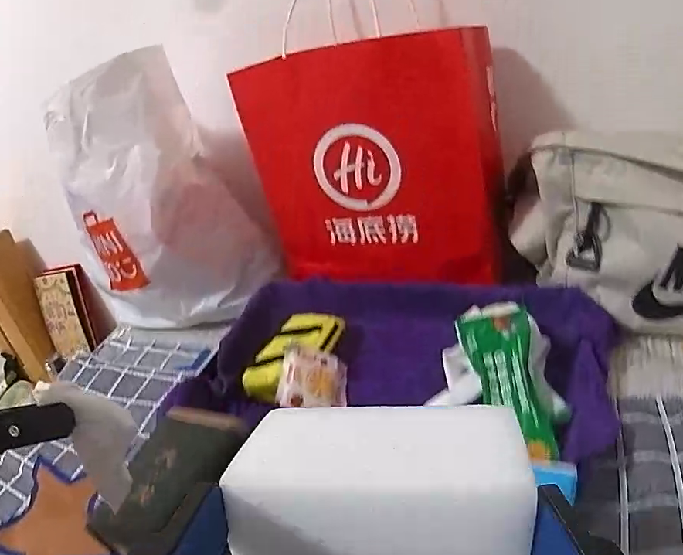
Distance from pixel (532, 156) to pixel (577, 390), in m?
0.21 meters.
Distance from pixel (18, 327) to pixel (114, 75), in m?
0.73 meters.
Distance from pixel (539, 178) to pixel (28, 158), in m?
0.87 meters.
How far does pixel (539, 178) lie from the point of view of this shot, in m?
0.39 meters.
